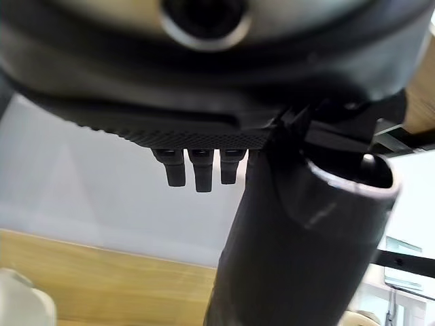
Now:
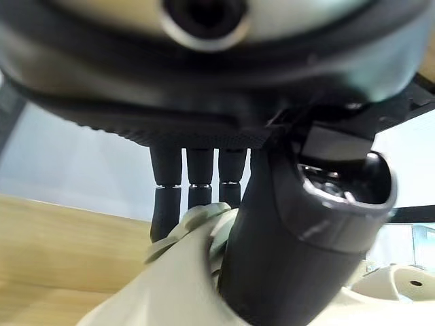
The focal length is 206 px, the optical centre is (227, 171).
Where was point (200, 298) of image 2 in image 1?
out of view
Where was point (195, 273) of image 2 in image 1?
out of view
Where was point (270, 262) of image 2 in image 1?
on the gripper
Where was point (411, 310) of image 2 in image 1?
out of view
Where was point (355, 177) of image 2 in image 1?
on the gripper
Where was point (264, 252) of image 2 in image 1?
on the gripper
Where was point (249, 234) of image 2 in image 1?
on the gripper
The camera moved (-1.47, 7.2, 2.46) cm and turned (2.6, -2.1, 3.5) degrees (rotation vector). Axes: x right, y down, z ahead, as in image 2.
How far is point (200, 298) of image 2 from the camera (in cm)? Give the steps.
Same point in image 1: out of view, so can't triangulate
Depth ≈ 6.9 cm
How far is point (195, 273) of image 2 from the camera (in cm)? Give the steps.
Same point in image 1: out of view, so can't triangulate
Depth ≈ 7.6 cm
